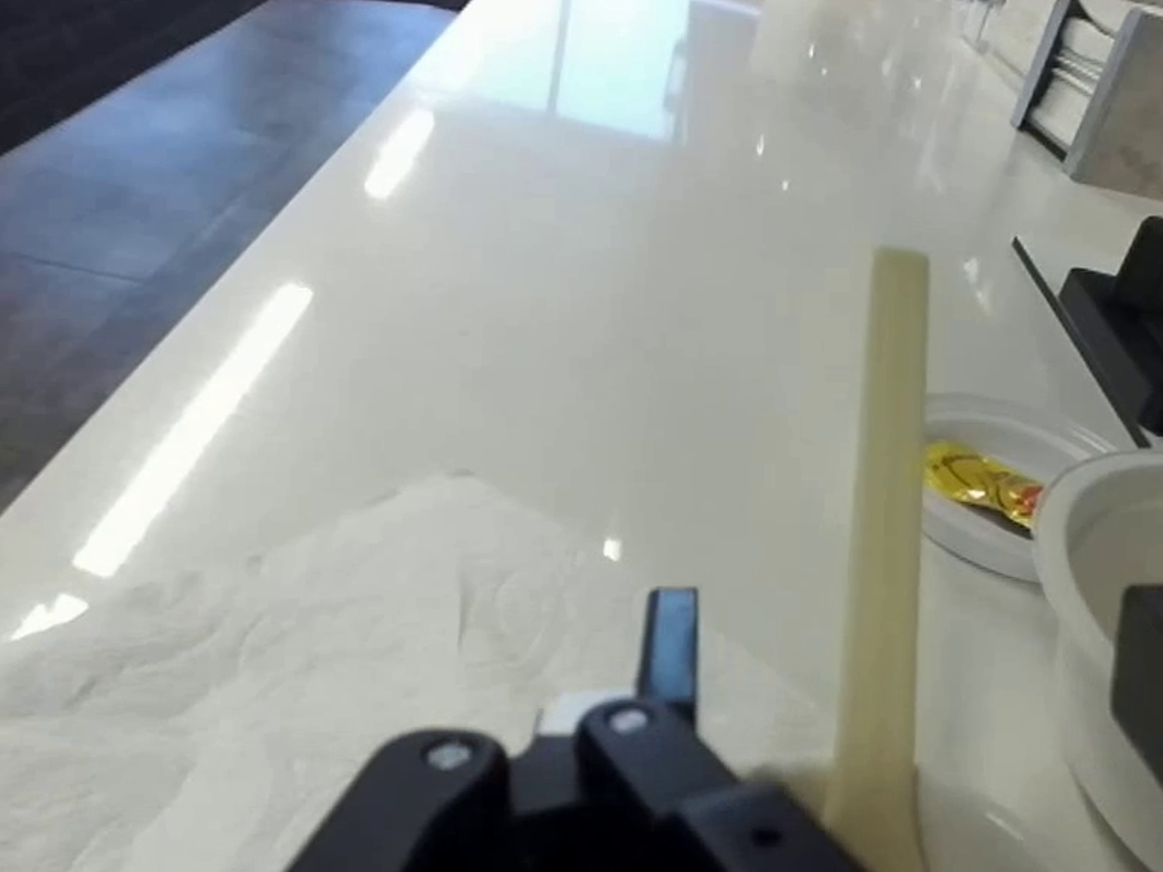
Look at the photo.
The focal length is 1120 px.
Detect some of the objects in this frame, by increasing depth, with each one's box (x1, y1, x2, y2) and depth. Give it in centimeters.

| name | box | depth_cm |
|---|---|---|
| yellow packet | [924, 441, 1044, 529] | 36.2 |
| small white plate | [921, 395, 1117, 583] | 38.4 |
| white lid stack | [1028, 15, 1113, 150] | 76.8 |

